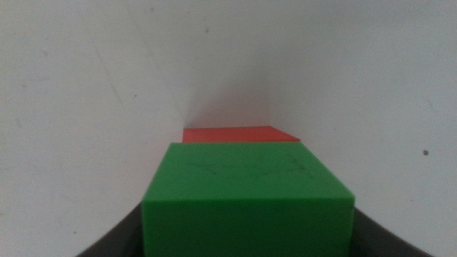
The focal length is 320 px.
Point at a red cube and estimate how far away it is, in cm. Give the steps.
Position in the image: (239, 134)
Edge pixels: (183, 135), (287, 133)
Apparent span = √((287 − 183)² + (135 − 133)²) = 104 px
Real span ≈ 5.7 cm
Depth = focal length × real span / apparent span = 320 × 5.7 / 104 = 17.5 cm
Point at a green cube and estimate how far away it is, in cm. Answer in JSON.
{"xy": [248, 200], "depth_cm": 8.3}
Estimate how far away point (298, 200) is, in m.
0.086
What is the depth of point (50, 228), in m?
0.175
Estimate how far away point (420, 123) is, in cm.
19.0
